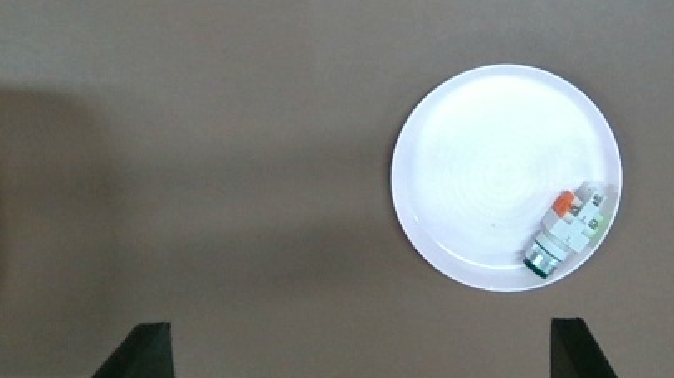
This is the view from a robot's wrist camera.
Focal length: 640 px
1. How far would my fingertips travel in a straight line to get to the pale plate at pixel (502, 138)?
about 37.7 cm
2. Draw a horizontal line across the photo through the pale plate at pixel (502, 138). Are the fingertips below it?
yes
